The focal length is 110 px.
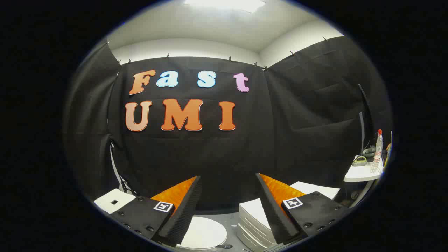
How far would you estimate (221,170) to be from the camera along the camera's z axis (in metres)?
1.109

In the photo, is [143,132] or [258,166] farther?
[258,166]

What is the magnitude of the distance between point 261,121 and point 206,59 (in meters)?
1.106

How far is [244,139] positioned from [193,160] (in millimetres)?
587

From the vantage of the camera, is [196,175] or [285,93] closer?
[196,175]

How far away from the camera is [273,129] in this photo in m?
1.289

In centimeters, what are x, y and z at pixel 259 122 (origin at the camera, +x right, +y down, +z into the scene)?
(36.1, -9.8, 125.7)

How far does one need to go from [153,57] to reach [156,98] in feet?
2.355

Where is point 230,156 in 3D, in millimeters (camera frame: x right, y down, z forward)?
(27, 304, 1145)

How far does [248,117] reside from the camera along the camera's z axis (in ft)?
4.053

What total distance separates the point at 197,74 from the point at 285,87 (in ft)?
3.455

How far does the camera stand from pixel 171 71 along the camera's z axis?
1001mm

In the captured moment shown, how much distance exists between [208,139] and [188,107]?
1.348 ft

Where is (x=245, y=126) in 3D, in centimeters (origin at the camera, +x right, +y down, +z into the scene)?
(18.9, -4.6, 121.7)

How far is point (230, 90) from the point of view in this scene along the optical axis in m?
1.199

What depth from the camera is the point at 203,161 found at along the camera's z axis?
1.063 meters

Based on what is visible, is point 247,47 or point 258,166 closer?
point 258,166

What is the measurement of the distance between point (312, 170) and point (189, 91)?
1592mm

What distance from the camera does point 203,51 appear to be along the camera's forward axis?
5.782 feet

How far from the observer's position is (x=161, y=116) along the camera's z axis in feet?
3.146

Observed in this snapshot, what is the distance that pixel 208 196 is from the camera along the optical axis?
106.3cm
